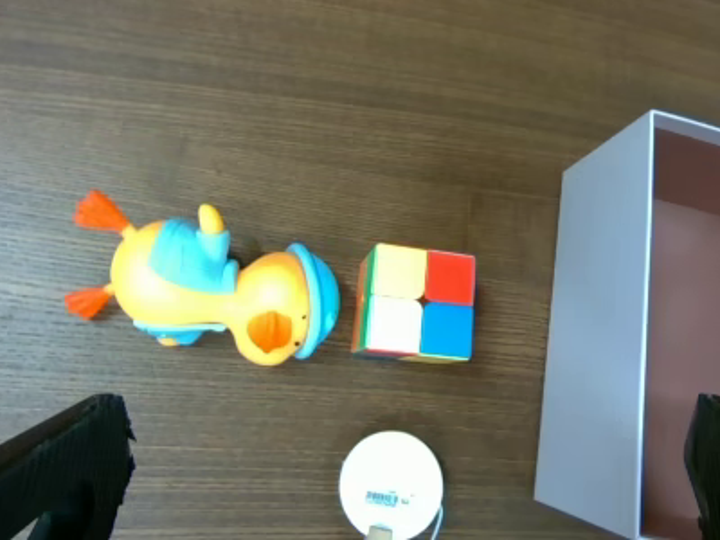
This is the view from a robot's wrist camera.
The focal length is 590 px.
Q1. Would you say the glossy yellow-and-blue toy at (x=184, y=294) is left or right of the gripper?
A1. The lateral correction needed for the glossy yellow-and-blue toy at (x=184, y=294) is to the left.

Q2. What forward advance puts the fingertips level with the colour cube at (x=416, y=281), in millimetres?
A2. For the fingertips to be even with the colour cube at (x=416, y=281), the arm must advance 163 mm.

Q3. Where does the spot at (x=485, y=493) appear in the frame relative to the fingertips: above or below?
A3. The spot at (x=485, y=493) appears below the fingertips in the frame.

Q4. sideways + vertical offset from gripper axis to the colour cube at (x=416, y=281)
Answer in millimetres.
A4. The alignment correction needed for the colour cube at (x=416, y=281) in gripper coordinates is 3 mm to the right and 76 mm down.

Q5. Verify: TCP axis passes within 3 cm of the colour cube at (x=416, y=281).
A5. nope

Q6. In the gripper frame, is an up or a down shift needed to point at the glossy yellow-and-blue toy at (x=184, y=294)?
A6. In the end effector's frame, the vertical direction toward the glossy yellow-and-blue toy at (x=184, y=294) is down.

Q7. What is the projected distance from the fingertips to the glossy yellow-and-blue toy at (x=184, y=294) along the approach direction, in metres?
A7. Along where the gripper points, the separation between its tips and the glossy yellow-and-blue toy at (x=184, y=294) is 0.141 m.

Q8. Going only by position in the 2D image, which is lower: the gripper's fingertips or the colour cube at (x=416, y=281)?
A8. In the 2D image, the gripper's fingertips appear lower than the colour cube at (x=416, y=281).

